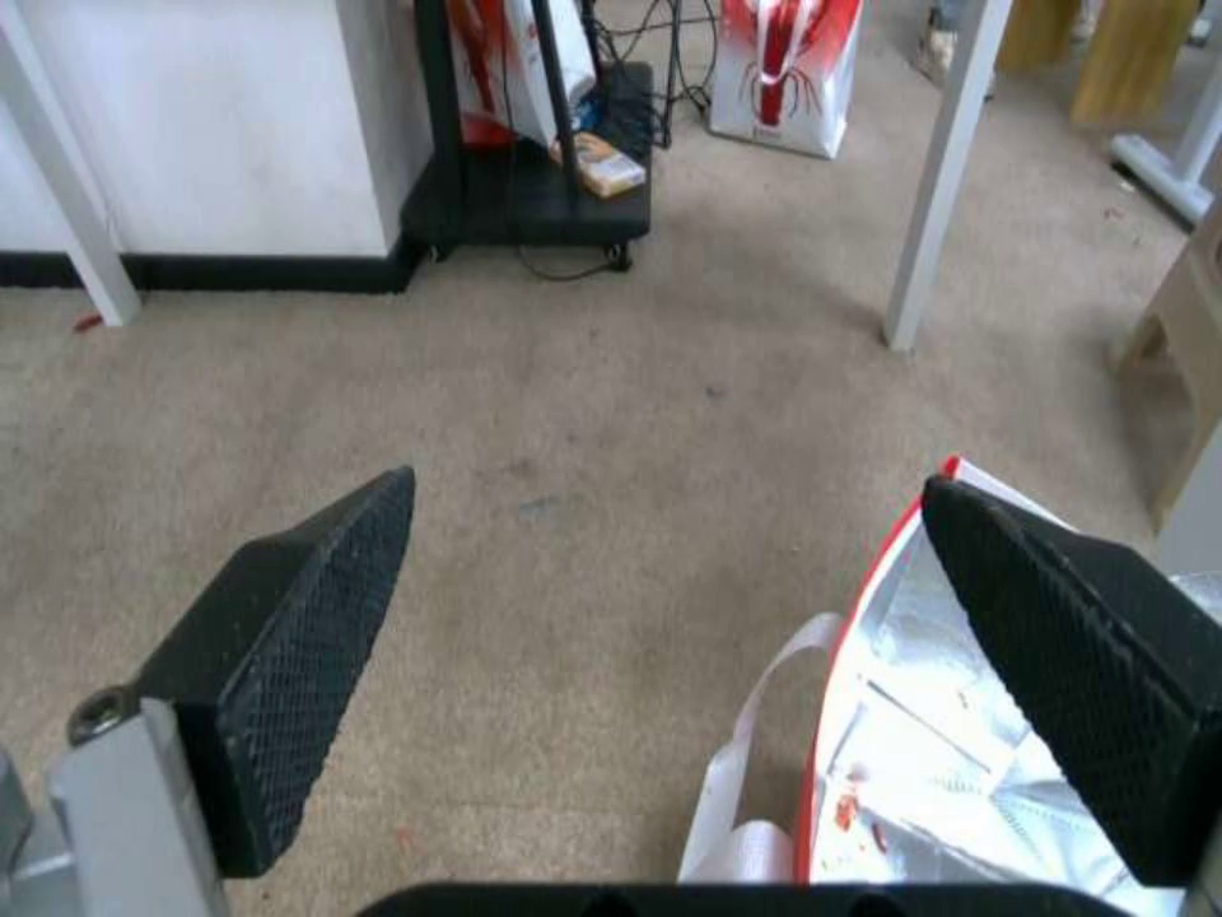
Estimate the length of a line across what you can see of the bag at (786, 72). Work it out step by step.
Physical size ≈ 29.4 cm
Edge pixels: (717, 64), (852, 80)
Size in pixels = √((852 − 717)² + (80 − 64)²) = 136 px
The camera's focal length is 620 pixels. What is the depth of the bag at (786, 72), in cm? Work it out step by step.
Depth = focal length × physical size ÷ size in pixels = 620 × 29.4 ÷ 136 = 134.0 cm
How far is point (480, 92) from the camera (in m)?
1.107
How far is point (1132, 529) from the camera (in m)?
0.694
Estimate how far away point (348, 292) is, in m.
1.004
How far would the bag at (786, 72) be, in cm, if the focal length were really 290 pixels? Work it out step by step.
Depth = focal length × physical size ÷ size in pixels = 290 × 29.4 ÷ 136 = 62.7 cm
